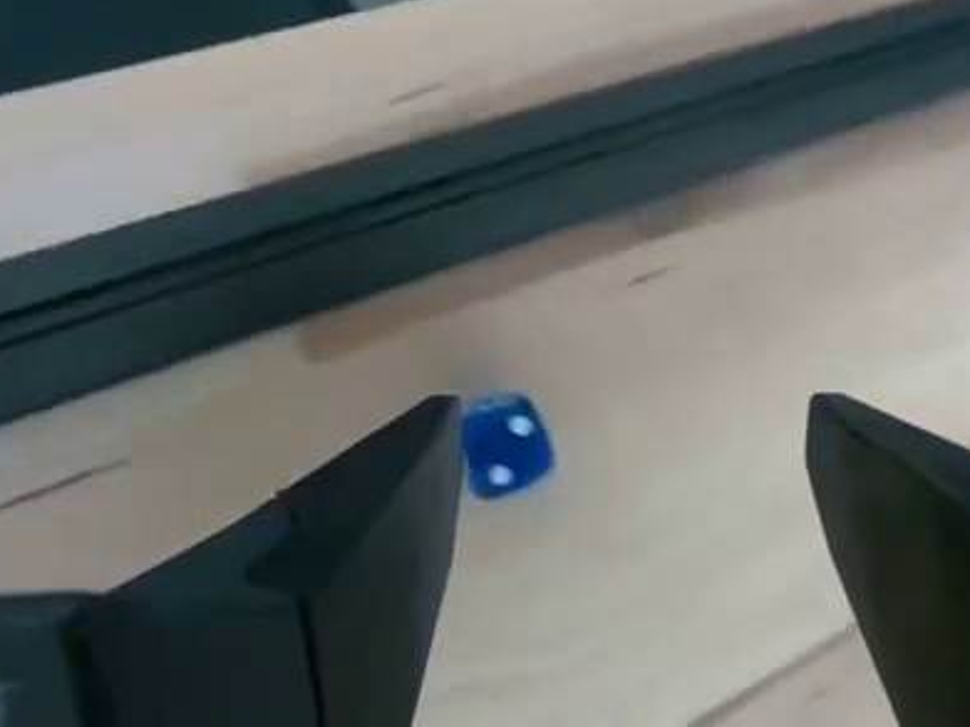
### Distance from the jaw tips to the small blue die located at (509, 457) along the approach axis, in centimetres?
It's 1.7 cm.

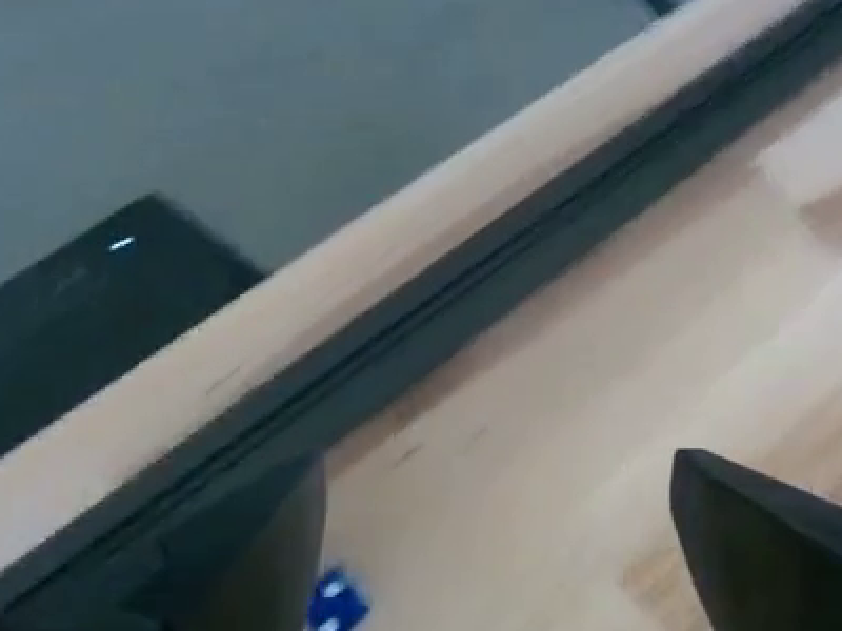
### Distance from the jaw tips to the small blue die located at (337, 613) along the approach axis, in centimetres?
It's 3.2 cm.

